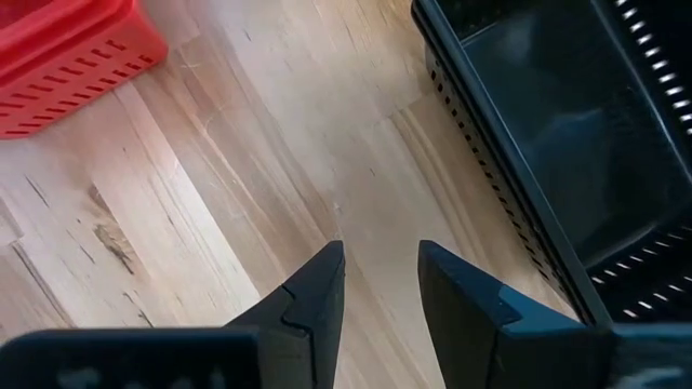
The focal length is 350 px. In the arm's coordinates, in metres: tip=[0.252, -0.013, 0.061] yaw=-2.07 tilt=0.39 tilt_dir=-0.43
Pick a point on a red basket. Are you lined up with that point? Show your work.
Red basket: at (78, 43)
Where the gripper would land: (376, 234)
Offset right in the picture: about -0.113 m
Offset up in the picture: about 0.076 m
Picture right, in the arm's axes = (cos(yaw), sin(yaw)) = (cos(-2.07), sin(-2.07)) = (-0.479, -0.878)
Picture up, in the arm's axes = (-sin(yaw), cos(yaw)) = (0.878, -0.479)
Move = offset right * picture right + offset up * picture up = -0.113 * (-0.479, -0.878) + 0.076 * (0.878, -0.479) = (0.121, 0.063) m
New position = tip + move = (0.252, -0.013) + (0.121, 0.063) = (0.373, 0.050) m
Length of the move = sqrt(0.121^2 + 0.063^2) = 0.136 m
Lined up (within 0.02 m)? 0.136 >= 0.02, so no
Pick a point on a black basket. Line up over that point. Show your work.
Black basket: at (563, 71)
Where the gripper would land: (376, 234)
Offset right in the picture: about 0.100 m
Offset up in the picture: about 0.086 m
Picture right, in the arm's axes = (cos(yaw), sin(yaw)) = (cos(-2.07), sin(-2.07)) = (-0.479, -0.878)
Picture up, in the arm's axes = (-sin(yaw), cos(yaw)) = (0.878, -0.479)
Move = offset right * picture right + offset up * picture up = 0.100 * (-0.479, -0.878) + 0.086 * (0.878, -0.479) = (0.028, -0.129) m
New position = tip + move = (0.252, -0.013) + (0.028, -0.129) = (0.280, -0.142) m
Length of the move = sqrt(0.028^2 + (-0.129)^2) = 0.132 m
Lined up to begin with (within 0.02 m)? 0.132 >= 0.02, so no
